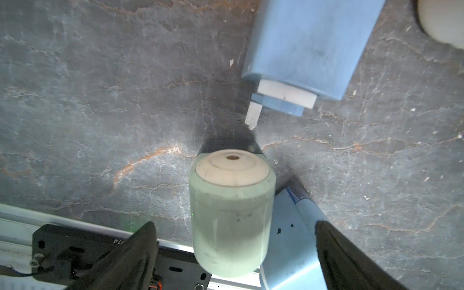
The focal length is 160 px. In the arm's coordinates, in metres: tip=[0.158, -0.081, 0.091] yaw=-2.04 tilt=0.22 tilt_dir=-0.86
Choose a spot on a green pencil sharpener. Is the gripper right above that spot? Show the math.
Green pencil sharpener: at (231, 201)
Going straight down, the gripper lands at: (234, 232)
Error right in the image ≈ -0.002 m
Error up in the image ≈ 0.025 m
Image right, in the arm's axes = (cos(yaw), sin(yaw)) = (cos(-2.04), sin(-2.04)) = (-0.452, -0.892)
Image up, in the arm's axes = (-sin(yaw), cos(yaw)) = (0.892, -0.452)
Move = error right × image right + error up × image up = -0.002 × (-0.452, -0.892) + 0.025 × (0.892, -0.452) = (0.023, -0.010) m
New position = tip + move = (0.158, -0.081) + (0.023, -0.010) = (0.181, -0.091) m
Distance to move = √(0.023² + (-0.010)²) = 0.025 m
Lined up (within 0.02 m)? 0.025 ≥ 0.02, so no
